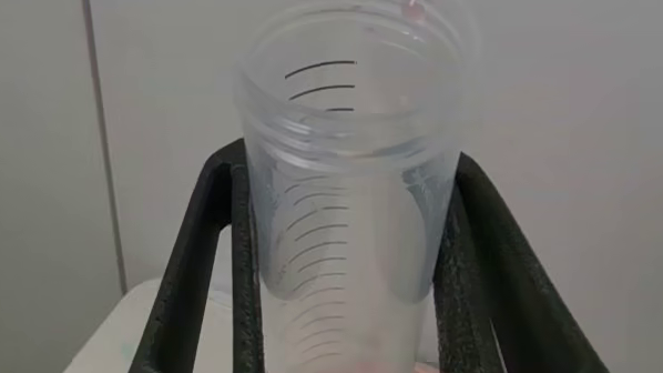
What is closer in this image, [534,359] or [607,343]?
[534,359]

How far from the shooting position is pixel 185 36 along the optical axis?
30.6cm

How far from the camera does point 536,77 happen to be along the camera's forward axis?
0.887 ft

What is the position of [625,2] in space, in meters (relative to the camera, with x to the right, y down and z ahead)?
(0.097, -0.061, 0.243)

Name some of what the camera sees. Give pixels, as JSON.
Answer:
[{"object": "emptied clear test tube", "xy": [353, 238]}]

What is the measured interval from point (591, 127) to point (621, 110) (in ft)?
0.041

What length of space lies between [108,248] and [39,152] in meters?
0.072

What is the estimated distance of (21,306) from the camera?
49.7cm

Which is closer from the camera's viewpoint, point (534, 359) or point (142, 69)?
point (534, 359)

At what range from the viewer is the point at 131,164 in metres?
0.368

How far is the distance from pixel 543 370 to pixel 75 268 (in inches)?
15.98

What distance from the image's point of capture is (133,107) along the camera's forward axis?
34.0 cm

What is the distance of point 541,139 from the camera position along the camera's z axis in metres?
0.286

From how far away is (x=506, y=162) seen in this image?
0.298 m

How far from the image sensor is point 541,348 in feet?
0.287

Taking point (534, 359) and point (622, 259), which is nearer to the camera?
point (534, 359)

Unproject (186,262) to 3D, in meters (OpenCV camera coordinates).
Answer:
(-0.020, 0.011, 0.098)

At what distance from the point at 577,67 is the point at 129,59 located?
19.1 centimetres
